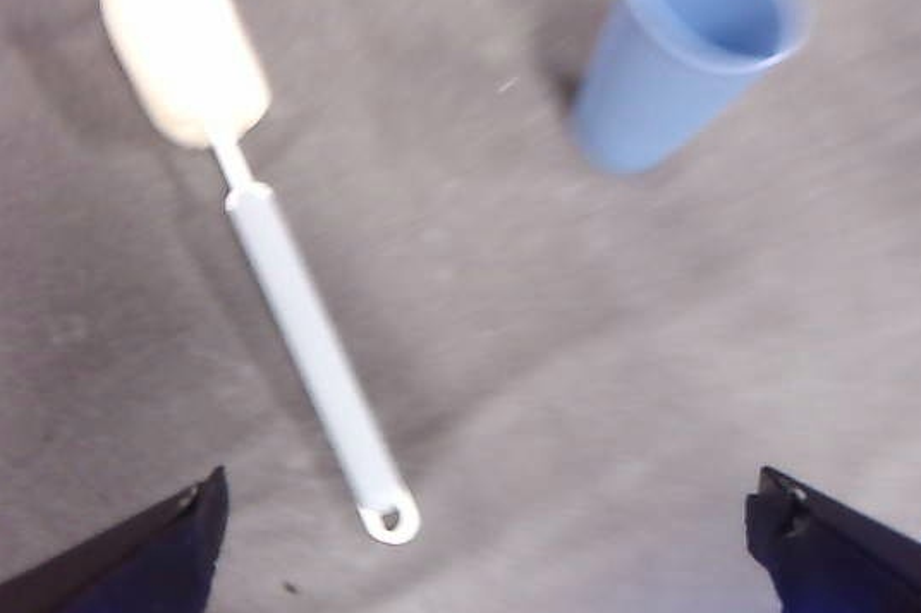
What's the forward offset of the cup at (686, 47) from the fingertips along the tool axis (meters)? approx. 0.243 m
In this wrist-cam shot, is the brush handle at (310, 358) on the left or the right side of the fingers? left
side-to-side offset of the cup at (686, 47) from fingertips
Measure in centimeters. right 8.3 cm
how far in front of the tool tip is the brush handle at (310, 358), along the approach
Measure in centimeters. approx. 19.1 cm
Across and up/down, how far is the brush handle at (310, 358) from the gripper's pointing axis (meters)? left 0.077 m; down 0.051 m
